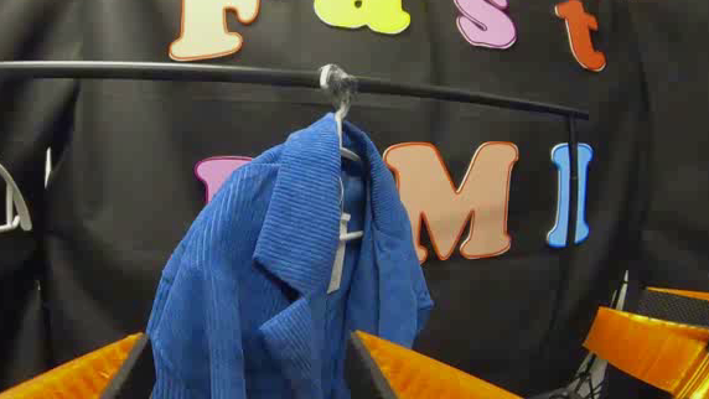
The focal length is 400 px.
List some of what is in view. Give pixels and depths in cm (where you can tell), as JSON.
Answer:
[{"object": "thin black metal rail", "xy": [154, 72], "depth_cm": 27.8}, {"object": "ribbed blue corduroy jacket", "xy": [272, 350]}]

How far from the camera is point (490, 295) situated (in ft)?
2.840

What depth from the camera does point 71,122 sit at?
2.053 feet

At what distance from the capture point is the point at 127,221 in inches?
26.75

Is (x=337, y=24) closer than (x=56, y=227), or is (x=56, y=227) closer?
(x=56, y=227)

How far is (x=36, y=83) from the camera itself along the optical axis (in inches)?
20.89

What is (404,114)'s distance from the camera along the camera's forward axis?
794 millimetres

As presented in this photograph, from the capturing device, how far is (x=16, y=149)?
50.6 cm

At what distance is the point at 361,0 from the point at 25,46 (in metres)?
0.718

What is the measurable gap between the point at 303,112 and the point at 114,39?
1.489 feet

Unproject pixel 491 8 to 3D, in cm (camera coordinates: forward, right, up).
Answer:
(86.6, 38.3, 52.4)

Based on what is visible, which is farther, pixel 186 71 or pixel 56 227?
pixel 56 227

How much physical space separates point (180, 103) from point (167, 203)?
0.230 m

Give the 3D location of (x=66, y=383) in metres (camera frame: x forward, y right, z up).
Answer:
(0.083, -0.079, -0.067)

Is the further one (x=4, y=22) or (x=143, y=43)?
(x=143, y=43)

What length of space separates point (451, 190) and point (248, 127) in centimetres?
44.2

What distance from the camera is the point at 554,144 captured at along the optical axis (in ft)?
2.917

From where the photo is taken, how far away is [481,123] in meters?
0.839
